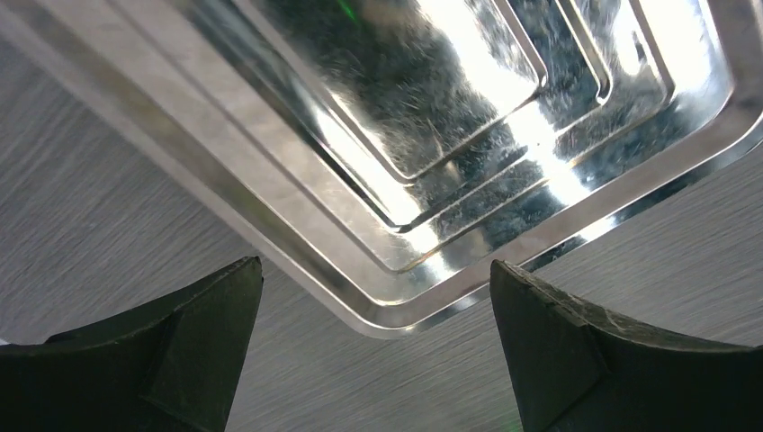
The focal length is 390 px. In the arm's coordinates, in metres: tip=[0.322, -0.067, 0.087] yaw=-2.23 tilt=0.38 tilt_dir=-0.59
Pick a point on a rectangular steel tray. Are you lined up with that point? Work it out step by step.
Rectangular steel tray: at (414, 139)
Spot straight below the gripper: (380, 187)
Error right in the picture ≈ 0.018 m
Error up in the picture ≈ 0.028 m
Picture right, in the arm's axes = (cos(yaw), sin(yaw)) = (cos(-2.23), sin(-2.23)) = (-0.612, -0.790)
Picture up, in the arm's axes = (-sin(yaw), cos(yaw)) = (0.790, -0.612)
Move = error right · picture right + error up · picture up = 0.018 · (-0.612, -0.790) + 0.028 · (0.790, -0.612) = (0.011, -0.031) m
New position = tip + move = (0.322, -0.067) + (0.011, -0.031) = (0.333, -0.098) m
Length of the move = √(0.011² + (-0.031)²) = 0.033 m
Lined up (within 0.02 m)? 0.033 ≥ 0.02, so no
